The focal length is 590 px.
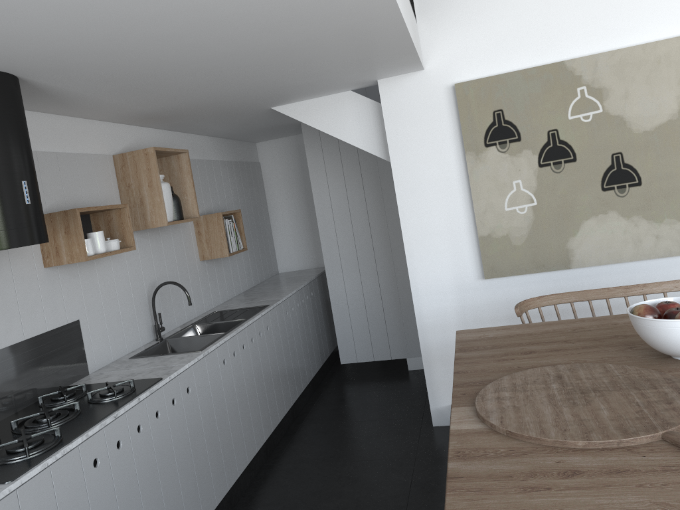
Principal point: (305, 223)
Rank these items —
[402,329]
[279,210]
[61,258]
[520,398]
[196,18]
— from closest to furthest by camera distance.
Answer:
[520,398] → [196,18] → [61,258] → [402,329] → [279,210]

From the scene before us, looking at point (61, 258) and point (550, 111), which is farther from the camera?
point (550, 111)

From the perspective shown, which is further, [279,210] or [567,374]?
[279,210]

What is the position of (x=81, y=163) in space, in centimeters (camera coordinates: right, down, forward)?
(-127, -34, 331)

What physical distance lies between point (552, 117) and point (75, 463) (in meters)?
3.04

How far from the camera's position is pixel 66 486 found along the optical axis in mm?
2044

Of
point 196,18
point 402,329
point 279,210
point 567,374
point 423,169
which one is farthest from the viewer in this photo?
point 279,210

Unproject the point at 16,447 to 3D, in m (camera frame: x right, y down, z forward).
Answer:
(-1.02, 0.79, 2.07)

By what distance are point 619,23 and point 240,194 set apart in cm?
336

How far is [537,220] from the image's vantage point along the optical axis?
3530mm

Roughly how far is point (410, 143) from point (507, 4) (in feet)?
3.26

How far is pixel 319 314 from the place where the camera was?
544cm

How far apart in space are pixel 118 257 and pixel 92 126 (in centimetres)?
80

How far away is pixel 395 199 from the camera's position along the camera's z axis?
16.4ft

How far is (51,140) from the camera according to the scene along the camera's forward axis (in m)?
3.11

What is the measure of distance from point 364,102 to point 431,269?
120 centimetres

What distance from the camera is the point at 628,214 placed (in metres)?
3.40

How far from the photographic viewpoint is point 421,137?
12.2ft

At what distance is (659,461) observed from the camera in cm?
133

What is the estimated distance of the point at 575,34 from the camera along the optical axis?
345 cm

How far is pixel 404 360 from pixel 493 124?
264cm

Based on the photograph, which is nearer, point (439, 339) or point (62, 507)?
point (62, 507)

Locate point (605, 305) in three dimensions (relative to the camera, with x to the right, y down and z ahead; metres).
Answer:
(1.80, 0.49, 3.52)
